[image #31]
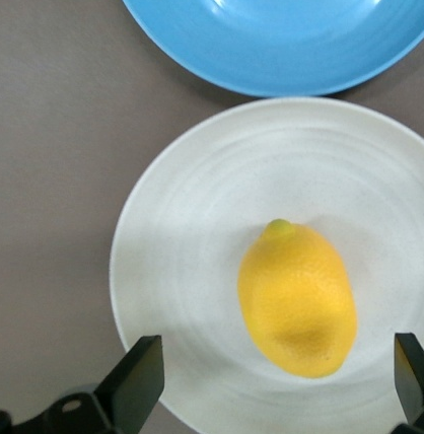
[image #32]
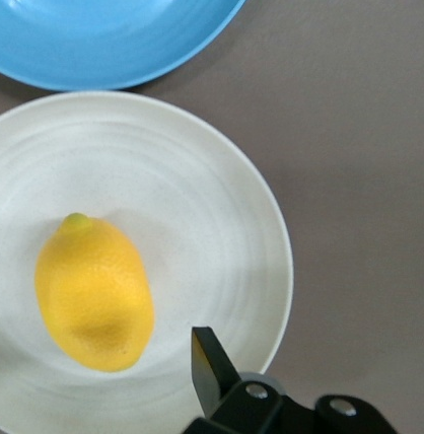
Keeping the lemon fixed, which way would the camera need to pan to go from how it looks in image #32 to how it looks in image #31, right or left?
Left.

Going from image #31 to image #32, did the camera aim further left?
No.

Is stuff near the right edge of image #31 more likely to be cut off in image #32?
No.

